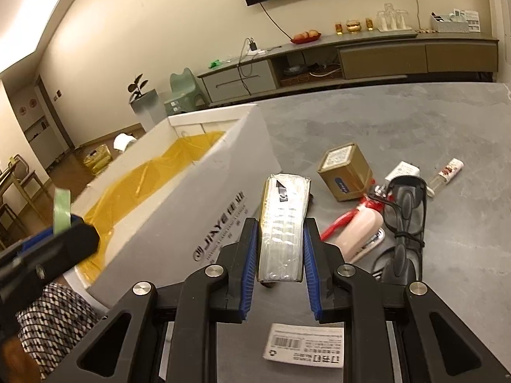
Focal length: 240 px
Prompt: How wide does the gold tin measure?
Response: Around 6.0 cm

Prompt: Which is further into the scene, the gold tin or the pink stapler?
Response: The gold tin

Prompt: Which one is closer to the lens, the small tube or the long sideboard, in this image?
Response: The small tube

